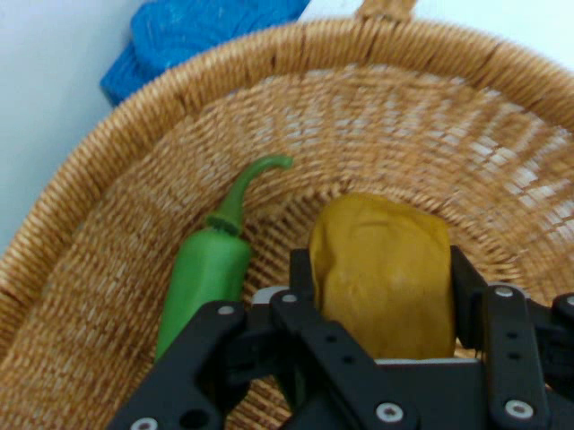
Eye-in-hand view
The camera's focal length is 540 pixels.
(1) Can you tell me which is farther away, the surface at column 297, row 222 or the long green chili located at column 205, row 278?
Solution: the surface at column 297, row 222
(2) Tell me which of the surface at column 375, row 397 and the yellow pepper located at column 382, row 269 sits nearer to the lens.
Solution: the surface at column 375, row 397
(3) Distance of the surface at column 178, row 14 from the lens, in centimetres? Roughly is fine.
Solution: 40 cm
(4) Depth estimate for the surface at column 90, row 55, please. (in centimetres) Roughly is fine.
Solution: 41 cm
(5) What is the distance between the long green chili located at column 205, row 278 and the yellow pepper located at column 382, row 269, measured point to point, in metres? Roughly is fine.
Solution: 0.09 m
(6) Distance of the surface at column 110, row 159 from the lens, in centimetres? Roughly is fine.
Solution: 21 cm
